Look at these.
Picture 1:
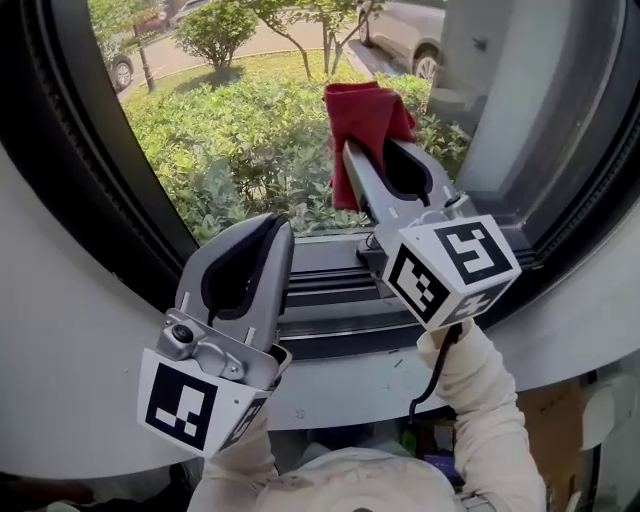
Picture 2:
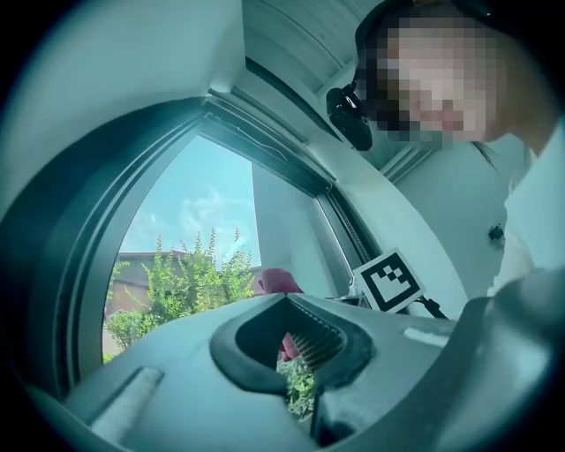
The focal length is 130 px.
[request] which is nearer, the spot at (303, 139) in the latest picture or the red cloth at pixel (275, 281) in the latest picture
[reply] Going with the red cloth at pixel (275, 281) in the latest picture.
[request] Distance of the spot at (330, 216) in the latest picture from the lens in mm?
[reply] That's 649 millimetres.
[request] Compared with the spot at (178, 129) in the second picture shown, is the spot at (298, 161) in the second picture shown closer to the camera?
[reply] No
